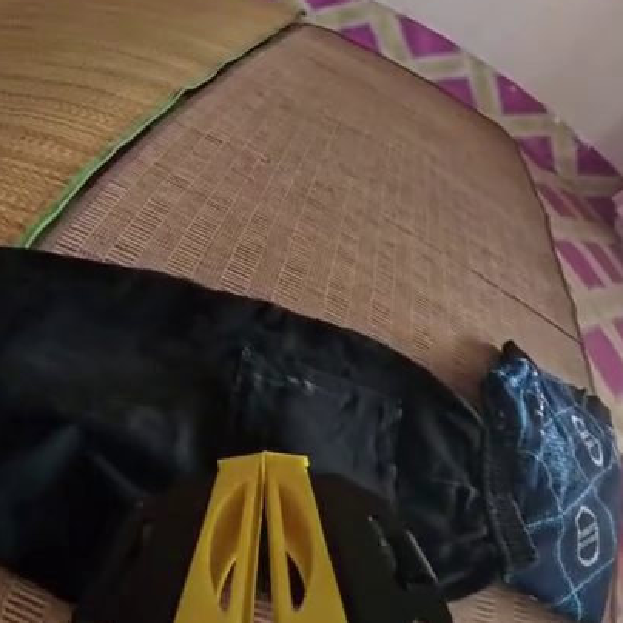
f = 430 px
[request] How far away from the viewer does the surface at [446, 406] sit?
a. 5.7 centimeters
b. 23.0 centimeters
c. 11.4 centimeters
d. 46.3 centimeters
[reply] d
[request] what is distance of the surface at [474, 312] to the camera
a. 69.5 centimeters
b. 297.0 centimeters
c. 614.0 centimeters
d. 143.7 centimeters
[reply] a
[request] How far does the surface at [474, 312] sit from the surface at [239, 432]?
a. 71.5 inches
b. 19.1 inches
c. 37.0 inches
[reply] b
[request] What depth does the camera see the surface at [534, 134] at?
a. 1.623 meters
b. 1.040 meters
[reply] a
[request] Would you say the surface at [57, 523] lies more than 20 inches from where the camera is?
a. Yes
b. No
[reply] b
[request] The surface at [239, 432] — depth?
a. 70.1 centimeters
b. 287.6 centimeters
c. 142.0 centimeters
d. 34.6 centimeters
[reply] d
